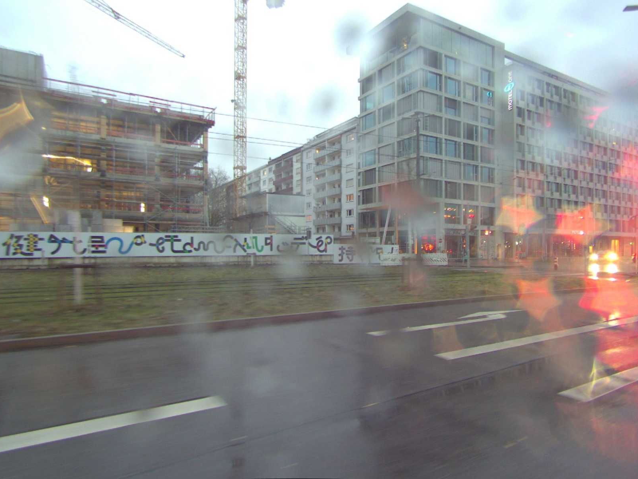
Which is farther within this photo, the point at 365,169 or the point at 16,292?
the point at 365,169

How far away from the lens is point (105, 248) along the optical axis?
3280cm

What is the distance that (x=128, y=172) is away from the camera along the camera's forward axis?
40.9 meters

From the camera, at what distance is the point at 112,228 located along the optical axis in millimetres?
33184

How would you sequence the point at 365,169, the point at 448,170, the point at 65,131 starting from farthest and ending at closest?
the point at 365,169 → the point at 448,170 → the point at 65,131

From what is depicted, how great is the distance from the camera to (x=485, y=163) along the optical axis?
6672cm

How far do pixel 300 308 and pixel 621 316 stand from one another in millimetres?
6549

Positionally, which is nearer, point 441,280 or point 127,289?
point 127,289

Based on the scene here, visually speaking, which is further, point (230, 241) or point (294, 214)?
point (294, 214)

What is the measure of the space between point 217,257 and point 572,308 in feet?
104

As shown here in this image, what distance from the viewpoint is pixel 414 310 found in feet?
29.6

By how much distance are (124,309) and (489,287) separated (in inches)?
401

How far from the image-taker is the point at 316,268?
23.7 metres

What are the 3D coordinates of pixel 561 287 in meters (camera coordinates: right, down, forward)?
(7.77, 1.48, 13.04)

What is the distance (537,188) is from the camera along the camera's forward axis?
71.0 metres

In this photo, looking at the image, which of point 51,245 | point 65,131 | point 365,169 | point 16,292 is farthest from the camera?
point 365,169

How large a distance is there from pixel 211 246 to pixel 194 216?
9.66 m

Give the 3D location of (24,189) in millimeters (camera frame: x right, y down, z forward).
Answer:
(-28013, -4601, 35989)

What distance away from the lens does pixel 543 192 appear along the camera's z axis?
71.7 meters

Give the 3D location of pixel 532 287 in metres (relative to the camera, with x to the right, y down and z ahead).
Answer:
(6.51, 1.41, 12.37)

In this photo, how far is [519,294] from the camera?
11639 millimetres

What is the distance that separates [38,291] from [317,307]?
9.94m

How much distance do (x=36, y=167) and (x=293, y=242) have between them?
25.8 meters
